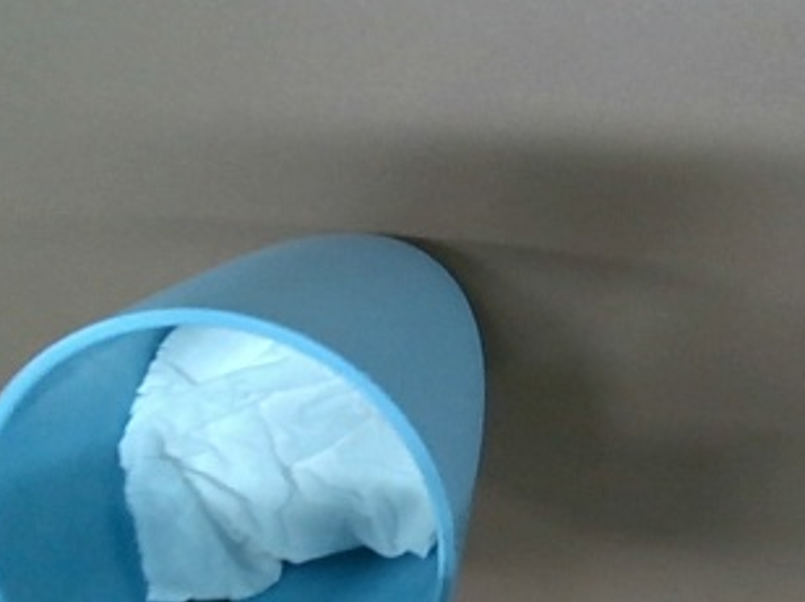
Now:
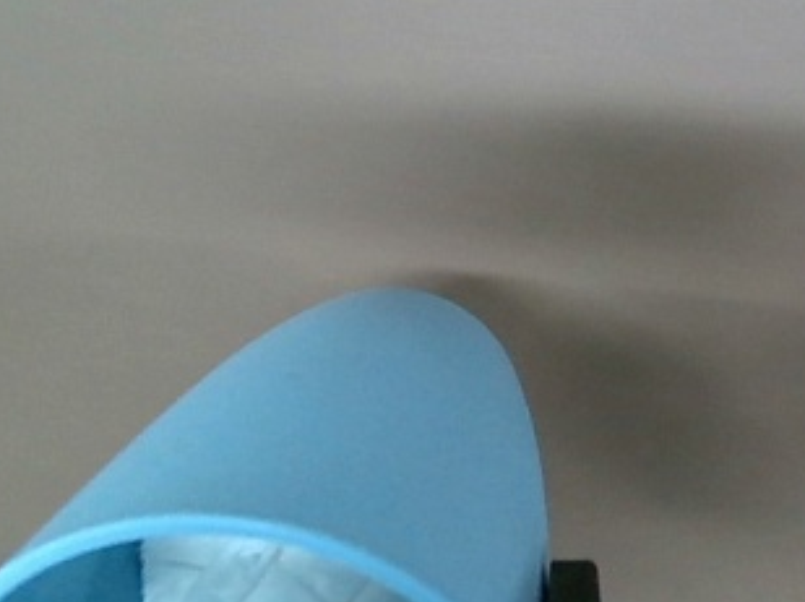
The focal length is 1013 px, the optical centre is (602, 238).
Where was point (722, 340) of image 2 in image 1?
out of view
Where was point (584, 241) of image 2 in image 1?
out of view
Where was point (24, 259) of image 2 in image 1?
[238, 220]
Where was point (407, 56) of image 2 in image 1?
out of view
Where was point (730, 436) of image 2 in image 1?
out of view
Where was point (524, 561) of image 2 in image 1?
on the gripper
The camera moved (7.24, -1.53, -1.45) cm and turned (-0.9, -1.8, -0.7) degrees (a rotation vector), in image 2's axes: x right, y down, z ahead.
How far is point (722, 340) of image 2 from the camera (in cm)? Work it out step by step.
Same point in image 1: out of view, so can't triangulate
Depth ~ 26.4 cm
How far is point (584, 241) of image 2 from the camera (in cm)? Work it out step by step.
Same point in image 1: out of view, so can't triangulate
Depth ~ 26.0 cm
